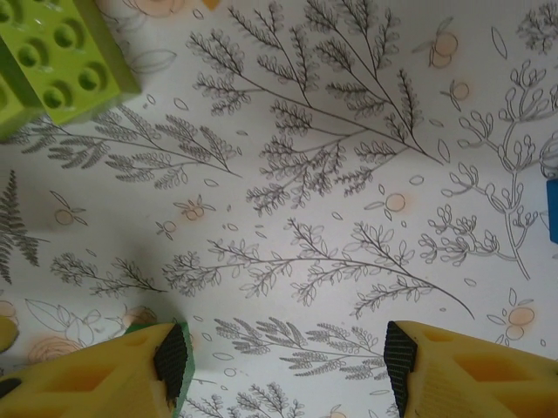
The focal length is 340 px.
**Does the green block at column 20, row 104 appear on the left or right relative to the tool tip?**
Left.

**Robot, how far up or down in your own frame do you need to shift to line up with the green toy brick at column 64, row 50?**
Up 7.2 cm.

**How far left or right of the fingertips is the green toy brick at column 64, row 50?**
Left 8.1 cm.

**Distance from the jaw tips to the green block at column 20, row 104 along the approach axis?**
Approx. 6.8 cm.

**Along the gripper's forward direction, how far do the fingertips have left to the green toy brick at column 64, row 50?**
Approx. 6.9 cm.

